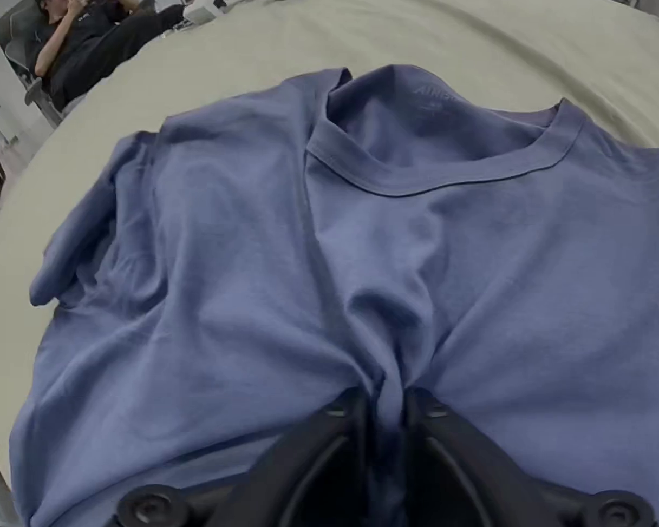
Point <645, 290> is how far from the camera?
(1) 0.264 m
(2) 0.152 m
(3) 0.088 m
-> (3)
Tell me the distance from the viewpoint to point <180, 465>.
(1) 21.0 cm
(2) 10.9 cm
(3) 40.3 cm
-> (2)
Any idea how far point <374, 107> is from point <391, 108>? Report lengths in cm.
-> 1.0 cm
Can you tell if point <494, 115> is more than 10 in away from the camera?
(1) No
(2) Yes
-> (1)
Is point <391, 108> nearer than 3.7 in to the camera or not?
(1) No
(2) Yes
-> (1)
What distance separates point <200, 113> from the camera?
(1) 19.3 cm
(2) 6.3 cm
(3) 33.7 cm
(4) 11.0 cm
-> (1)
